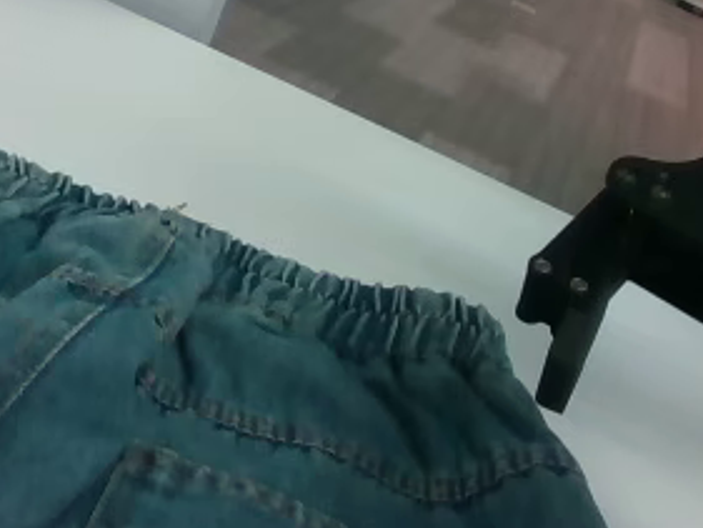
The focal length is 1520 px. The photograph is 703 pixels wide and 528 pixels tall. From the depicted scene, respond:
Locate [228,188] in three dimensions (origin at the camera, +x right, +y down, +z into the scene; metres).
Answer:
(-0.053, -0.033, 0.661)

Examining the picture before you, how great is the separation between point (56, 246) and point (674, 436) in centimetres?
26.9

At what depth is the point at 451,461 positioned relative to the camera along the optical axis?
0.451 metres

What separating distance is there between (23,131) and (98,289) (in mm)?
217

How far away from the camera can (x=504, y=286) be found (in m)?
0.684

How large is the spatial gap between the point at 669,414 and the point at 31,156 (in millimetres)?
277

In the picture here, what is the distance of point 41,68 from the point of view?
0.710 meters

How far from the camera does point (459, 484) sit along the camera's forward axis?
0.443 metres

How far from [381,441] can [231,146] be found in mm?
288

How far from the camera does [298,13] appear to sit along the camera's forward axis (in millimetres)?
3821

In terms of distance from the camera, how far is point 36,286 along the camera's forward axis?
0.421 m

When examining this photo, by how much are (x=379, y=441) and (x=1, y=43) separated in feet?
1.157

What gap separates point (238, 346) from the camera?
1.514ft

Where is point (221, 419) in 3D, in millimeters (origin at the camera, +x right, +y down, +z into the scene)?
(-37, 44, 436)

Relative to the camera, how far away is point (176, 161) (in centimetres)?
66.5

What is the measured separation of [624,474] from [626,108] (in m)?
3.795

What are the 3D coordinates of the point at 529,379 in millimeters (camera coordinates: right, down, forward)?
(69, 45, 596)

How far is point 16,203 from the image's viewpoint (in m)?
0.481
